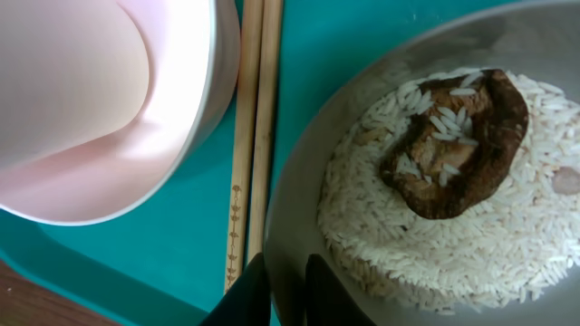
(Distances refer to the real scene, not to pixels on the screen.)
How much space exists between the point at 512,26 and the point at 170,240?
15.4cm

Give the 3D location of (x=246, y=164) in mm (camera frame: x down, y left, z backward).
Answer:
(1, 17, -122)

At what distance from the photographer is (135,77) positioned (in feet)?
0.364

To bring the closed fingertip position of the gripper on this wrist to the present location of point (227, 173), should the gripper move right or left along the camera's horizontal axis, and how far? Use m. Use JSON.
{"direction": "left", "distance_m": 0.027}

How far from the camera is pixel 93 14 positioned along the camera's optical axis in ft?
0.306

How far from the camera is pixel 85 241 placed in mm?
157

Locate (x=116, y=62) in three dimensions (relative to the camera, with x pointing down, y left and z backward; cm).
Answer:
(-3.4, 5.9, -10.1)

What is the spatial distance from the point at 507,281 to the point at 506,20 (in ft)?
0.283

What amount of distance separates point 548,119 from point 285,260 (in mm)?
89

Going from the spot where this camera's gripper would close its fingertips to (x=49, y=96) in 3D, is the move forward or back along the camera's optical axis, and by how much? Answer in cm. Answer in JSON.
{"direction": "back", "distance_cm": 1.7}

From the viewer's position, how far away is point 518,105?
3.02 inches

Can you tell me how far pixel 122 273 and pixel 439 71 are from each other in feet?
0.569

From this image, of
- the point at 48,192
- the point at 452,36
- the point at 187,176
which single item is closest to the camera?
the point at 452,36

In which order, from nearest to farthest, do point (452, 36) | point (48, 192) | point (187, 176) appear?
point (452, 36)
point (48, 192)
point (187, 176)

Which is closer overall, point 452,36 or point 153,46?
point 452,36

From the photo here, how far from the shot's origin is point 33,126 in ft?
0.251

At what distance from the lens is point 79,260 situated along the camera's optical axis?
6.18 inches

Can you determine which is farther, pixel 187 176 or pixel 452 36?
pixel 187 176

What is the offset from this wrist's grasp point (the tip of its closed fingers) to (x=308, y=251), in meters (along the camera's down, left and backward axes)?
(-0.005, -0.007, -0.002)

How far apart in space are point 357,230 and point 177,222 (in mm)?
88

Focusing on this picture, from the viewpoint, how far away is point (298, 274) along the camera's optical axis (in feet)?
0.292

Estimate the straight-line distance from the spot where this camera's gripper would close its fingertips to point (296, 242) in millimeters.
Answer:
10

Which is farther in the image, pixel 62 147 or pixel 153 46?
pixel 153 46

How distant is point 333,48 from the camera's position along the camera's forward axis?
0.365 ft

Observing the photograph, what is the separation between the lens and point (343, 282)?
0.106m

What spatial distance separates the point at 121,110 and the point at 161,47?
30mm

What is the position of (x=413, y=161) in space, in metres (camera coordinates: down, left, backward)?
(0.000, -0.037, -0.087)
